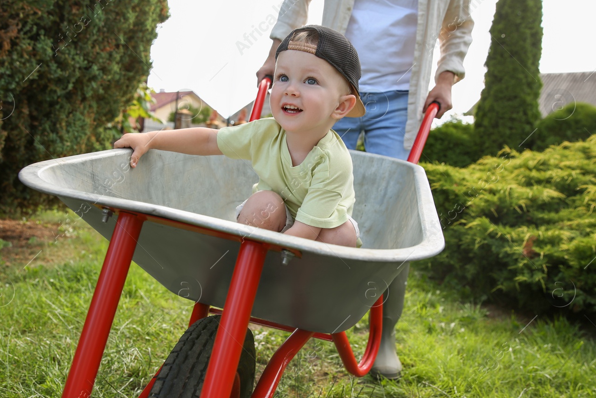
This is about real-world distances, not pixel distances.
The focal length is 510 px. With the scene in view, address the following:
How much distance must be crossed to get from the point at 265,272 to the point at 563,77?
872 inches

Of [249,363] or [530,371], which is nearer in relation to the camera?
[249,363]

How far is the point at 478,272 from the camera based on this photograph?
349 cm

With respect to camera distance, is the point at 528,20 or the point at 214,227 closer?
the point at 214,227

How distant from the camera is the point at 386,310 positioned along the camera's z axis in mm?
2143

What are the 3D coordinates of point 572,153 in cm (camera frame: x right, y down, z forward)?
(225, -37, 428)

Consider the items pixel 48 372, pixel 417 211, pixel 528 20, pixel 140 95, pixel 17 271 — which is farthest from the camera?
pixel 528 20

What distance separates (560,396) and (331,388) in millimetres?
985

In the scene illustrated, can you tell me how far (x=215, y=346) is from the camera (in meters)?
0.88

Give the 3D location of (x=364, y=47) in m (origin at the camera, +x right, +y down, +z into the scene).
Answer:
(0.27, -0.61, 2.08)

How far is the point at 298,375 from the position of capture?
203 centimetres

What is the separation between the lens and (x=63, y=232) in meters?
3.81

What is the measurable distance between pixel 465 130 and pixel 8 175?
5.57m

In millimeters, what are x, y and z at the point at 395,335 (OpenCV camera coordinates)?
(442, 620, 2347)

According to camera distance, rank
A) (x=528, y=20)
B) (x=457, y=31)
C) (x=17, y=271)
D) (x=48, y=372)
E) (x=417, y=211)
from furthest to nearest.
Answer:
(x=528, y=20) → (x=17, y=271) → (x=457, y=31) → (x=48, y=372) → (x=417, y=211)

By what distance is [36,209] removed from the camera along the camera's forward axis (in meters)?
3.42

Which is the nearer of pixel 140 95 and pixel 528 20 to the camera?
pixel 140 95

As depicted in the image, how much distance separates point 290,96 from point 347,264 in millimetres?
492

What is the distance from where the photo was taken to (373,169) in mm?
1850

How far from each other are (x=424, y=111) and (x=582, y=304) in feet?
5.34

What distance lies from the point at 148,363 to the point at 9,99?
5.74ft

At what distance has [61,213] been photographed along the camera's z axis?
4220 mm

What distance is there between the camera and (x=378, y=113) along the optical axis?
2124 mm
